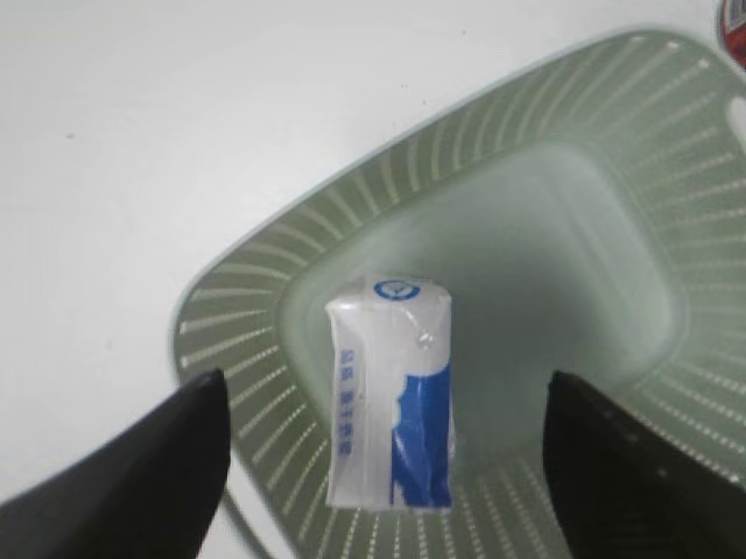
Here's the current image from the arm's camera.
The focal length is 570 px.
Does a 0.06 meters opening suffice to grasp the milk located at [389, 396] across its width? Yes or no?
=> Yes
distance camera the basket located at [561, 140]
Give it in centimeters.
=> ~26.6 centimeters
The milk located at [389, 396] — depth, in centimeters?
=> ~17.1 centimeters
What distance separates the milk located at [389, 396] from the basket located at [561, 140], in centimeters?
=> ~15.8 centimeters
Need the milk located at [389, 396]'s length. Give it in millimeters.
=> ~69 millimeters
